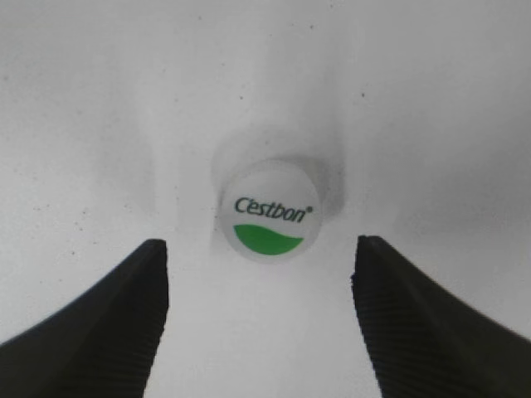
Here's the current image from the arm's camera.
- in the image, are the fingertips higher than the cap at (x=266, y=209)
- No
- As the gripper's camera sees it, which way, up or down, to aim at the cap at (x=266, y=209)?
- Up
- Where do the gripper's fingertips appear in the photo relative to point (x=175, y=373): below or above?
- Above
